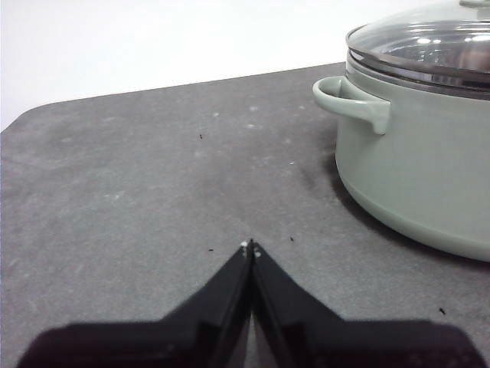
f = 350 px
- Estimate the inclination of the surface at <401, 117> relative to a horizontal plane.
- 86 deg
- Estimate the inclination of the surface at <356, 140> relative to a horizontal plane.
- 87 deg
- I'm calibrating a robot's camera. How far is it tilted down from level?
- 33 deg
